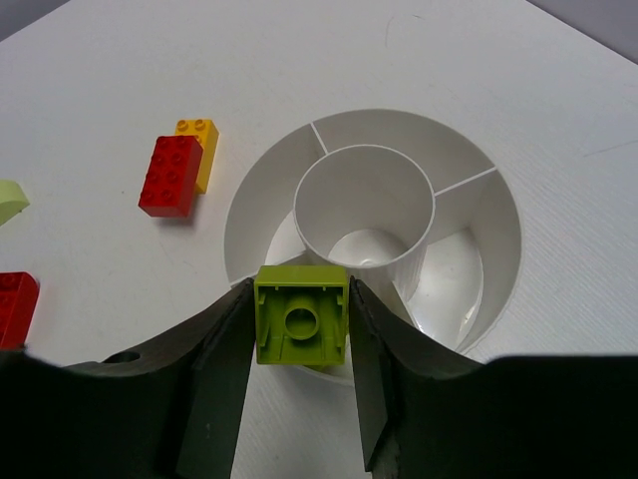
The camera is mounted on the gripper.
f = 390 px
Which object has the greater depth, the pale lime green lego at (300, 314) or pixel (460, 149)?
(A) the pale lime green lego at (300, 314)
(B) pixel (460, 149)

(B)

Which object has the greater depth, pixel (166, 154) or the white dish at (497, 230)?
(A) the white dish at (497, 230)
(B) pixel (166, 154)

(B)

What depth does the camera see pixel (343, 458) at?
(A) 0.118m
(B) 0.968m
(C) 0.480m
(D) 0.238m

(D)

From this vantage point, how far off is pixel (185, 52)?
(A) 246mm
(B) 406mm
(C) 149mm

(B)

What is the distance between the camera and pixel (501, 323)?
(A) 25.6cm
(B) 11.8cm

(A)

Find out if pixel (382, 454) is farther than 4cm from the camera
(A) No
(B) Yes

(B)

